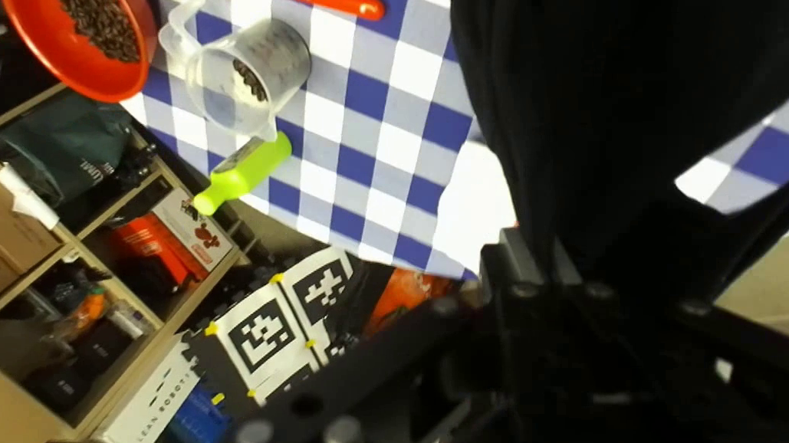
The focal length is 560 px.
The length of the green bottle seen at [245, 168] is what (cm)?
11.9 centimeters.
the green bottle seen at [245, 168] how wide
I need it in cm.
3.8 centimeters.
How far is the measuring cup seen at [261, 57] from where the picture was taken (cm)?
45.4 centimeters.
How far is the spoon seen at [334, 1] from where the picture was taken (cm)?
46.0 centimeters.
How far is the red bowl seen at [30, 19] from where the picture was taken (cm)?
55.8 centimeters.
